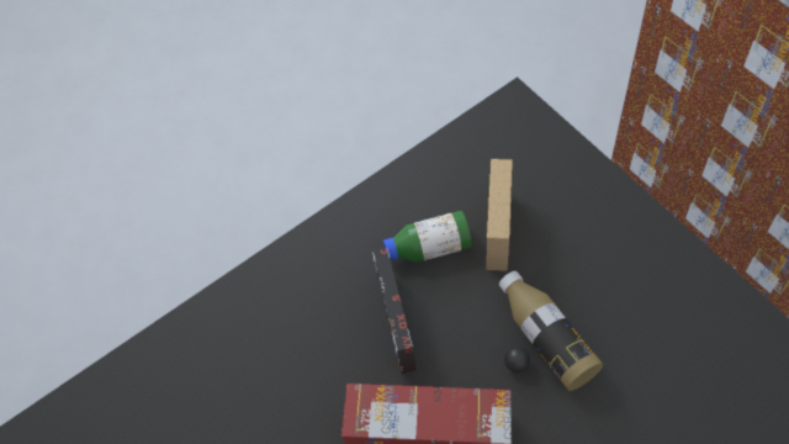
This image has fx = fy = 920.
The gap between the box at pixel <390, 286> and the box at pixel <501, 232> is 12.9 cm.
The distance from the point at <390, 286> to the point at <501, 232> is 16.2 cm.
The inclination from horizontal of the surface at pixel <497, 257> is 90°.
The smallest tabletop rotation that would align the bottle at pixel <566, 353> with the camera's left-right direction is 58°.
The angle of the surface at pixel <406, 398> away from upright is 90°.
